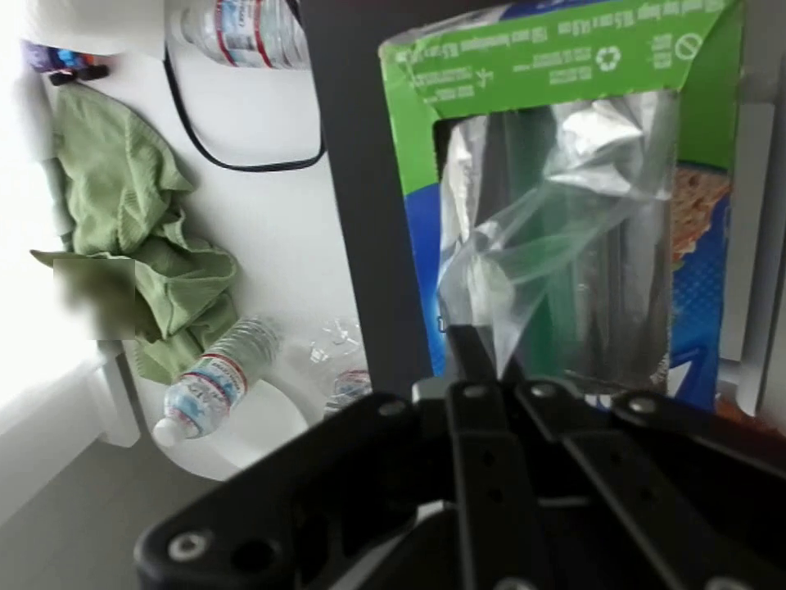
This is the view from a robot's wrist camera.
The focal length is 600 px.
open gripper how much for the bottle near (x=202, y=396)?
The bottle near (x=202, y=396): about 5.7 centimetres.
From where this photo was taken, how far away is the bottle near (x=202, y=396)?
The camera is 58.1 centimetres from the bottle near (x=202, y=396).
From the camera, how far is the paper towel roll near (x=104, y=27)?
49.7 centimetres.
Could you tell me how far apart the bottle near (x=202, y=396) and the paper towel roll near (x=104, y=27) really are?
Estimated: 33.5 centimetres.
